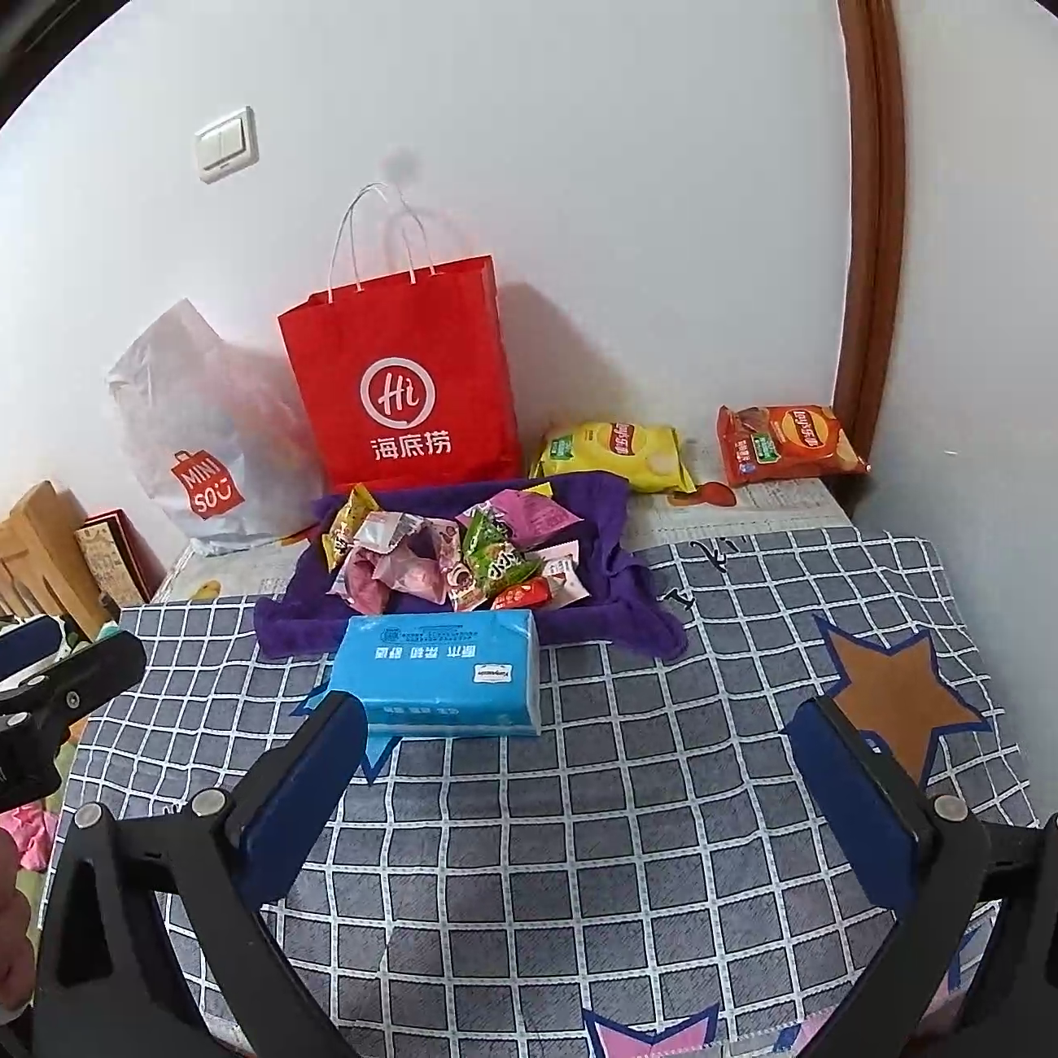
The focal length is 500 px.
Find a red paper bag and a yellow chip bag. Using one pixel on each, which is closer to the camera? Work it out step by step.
Red paper bag: at (400, 361), depth ≈ 46.9 cm
Yellow chip bag: at (640, 453), depth ≈ 58.8 cm
Depths: 46.9 < 58.8
Closer to the camera: red paper bag
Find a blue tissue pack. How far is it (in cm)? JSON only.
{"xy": [422, 674], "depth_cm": 33.8}
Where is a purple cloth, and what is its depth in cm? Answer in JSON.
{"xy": [305, 622], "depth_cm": 40.8}
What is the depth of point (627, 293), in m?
0.55
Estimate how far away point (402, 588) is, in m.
0.45
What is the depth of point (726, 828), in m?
0.29
